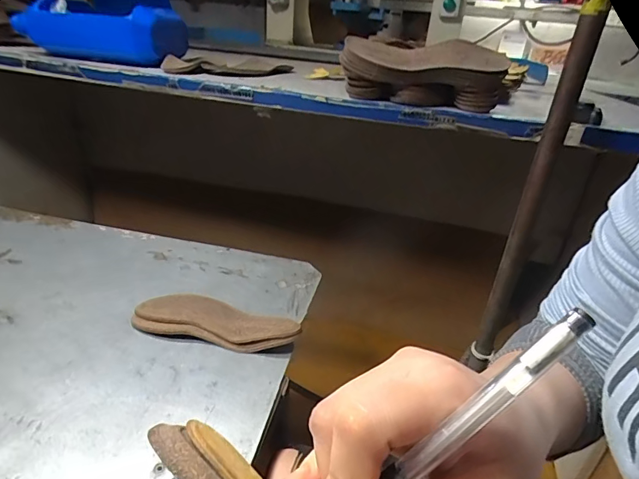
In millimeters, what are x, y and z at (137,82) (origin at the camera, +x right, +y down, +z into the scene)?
(-307, -266, 688)

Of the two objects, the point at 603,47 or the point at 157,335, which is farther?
the point at 603,47

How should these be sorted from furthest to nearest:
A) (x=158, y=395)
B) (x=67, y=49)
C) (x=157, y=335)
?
(x=67, y=49) → (x=157, y=335) → (x=158, y=395)

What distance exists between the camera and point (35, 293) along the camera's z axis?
60.4cm

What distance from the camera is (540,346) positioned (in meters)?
0.139

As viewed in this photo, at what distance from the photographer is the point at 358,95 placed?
62.4cm

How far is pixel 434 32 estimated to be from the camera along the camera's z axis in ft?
5.144

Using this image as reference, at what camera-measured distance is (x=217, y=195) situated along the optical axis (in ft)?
4.813

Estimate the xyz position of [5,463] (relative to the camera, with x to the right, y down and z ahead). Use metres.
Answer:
(-0.292, 0.209, 0.380)

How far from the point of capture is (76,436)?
41.1 cm

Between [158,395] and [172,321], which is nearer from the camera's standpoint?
[158,395]

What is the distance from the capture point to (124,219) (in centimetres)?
149.7

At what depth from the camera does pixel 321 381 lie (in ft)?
4.355

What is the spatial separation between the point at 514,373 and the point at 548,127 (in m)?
0.449

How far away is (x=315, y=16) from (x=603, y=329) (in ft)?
7.567

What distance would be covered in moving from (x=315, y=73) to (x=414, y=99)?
333mm

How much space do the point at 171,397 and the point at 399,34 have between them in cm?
260.7

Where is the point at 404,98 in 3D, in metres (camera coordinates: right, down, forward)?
(0.128, -0.211, 0.610)

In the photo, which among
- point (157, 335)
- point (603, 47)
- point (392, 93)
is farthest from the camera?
point (603, 47)

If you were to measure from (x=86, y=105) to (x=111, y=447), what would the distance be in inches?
27.88

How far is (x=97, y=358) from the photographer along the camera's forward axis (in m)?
0.509

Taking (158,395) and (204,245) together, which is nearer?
(158,395)

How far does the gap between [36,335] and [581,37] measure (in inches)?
29.51
